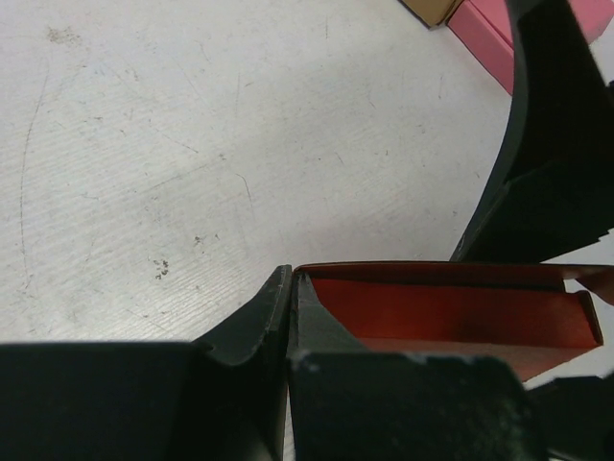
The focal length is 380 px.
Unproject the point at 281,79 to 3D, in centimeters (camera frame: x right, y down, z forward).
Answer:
(-1.7, -11.2, 27.1)

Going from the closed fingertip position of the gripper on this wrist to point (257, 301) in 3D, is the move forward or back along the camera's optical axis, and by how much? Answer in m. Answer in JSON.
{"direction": "back", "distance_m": 0.043}

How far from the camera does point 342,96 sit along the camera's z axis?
27.7 centimetres

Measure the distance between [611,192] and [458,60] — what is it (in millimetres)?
239

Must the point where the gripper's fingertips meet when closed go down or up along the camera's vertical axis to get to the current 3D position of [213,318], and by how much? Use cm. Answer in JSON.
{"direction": "down", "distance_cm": 3.1}

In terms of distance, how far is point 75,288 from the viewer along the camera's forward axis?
0.691ft

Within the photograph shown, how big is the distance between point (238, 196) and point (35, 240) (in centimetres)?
11.9

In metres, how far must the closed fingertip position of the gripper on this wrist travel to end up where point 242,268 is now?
0.09

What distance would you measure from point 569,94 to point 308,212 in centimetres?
16.4

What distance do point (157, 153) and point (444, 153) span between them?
202 mm

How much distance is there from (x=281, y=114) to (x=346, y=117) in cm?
4.7

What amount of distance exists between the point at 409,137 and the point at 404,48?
81 millimetres

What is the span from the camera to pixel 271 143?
256 mm

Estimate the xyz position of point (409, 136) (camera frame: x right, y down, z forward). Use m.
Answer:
(0.077, -0.072, 0.278)

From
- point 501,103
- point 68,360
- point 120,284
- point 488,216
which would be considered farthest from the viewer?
point 501,103

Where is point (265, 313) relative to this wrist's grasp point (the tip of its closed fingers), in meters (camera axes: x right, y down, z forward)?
(-0.005, 0.003, -0.053)

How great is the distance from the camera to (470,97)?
0.980ft

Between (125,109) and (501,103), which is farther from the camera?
(501,103)

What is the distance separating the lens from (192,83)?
0.26 m

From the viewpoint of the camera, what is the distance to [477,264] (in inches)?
5.65

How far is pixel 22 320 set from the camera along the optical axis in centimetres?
20.2

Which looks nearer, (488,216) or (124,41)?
(488,216)

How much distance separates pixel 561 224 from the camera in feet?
0.41

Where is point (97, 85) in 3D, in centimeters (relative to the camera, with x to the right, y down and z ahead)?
(-13.6, -9.8, 24.5)

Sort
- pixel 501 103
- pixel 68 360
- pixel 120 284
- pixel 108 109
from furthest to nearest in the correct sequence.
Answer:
pixel 501 103 → pixel 108 109 → pixel 120 284 → pixel 68 360

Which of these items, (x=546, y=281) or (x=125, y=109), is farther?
(x=125, y=109)

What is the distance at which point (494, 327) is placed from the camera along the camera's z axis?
0.494 ft
